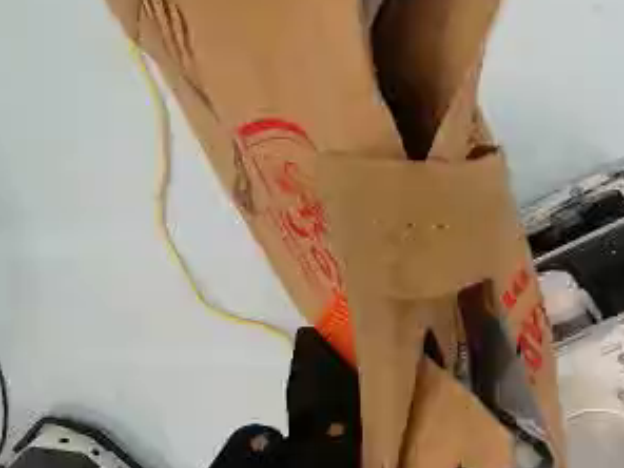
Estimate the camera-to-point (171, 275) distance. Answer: 1.31m
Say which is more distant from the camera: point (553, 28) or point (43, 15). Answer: point (43, 15)
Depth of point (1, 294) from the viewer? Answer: 1.46m
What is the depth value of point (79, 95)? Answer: 1.21m
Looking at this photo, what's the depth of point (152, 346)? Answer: 1.40m
